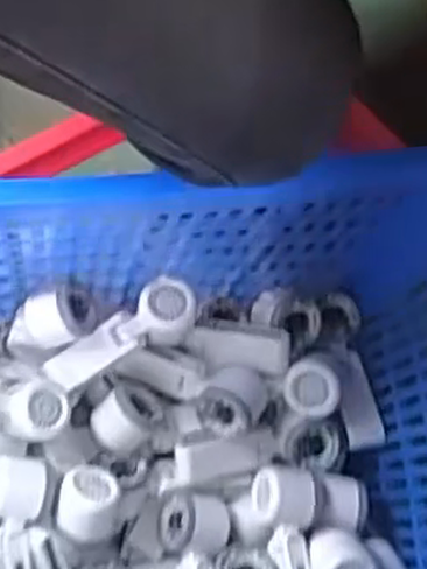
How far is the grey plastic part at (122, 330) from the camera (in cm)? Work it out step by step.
Edges: (63, 390), (193, 291)
Real size ≈ 16.2 cm
Size in the image = √((193 - 63)² + (390 - 291)²) = 163 px
Focal length ≈ 860 px
Depth = focal length × real size / size in the image = 860 × 16.2 / 163 = 85.5 cm
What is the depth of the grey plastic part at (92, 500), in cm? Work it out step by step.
Edges: (88, 465), (88, 544)
Real size ≈ 7.6 cm
Size in the image = 544 - 465 = 79 px
Depth = focal length × real size / size in the image = 860 × 7.6 / 79 = 82.7 cm
